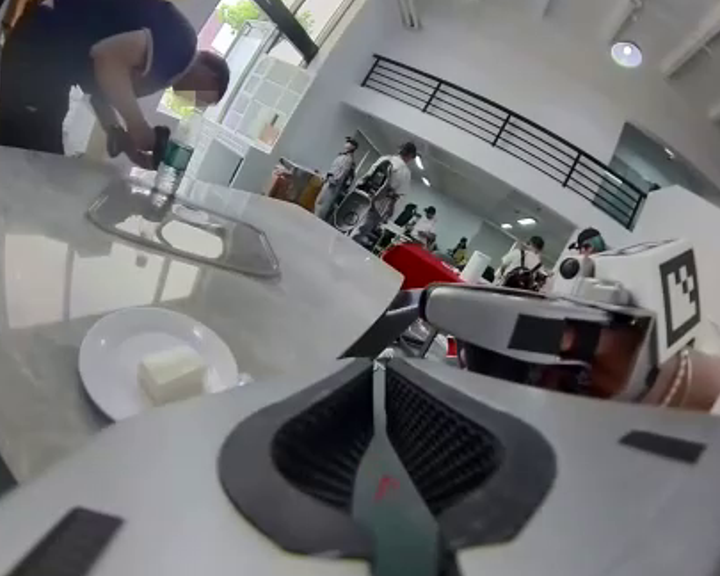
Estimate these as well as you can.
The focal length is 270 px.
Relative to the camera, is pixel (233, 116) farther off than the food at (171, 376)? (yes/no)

yes

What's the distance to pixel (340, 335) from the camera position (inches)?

19.2 inches

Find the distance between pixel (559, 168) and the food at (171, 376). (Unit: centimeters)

542.1 centimeters

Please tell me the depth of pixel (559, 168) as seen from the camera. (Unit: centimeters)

364.6 centimeters

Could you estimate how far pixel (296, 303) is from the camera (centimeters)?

50.1 centimeters

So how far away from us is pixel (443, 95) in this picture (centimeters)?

396.7 centimeters

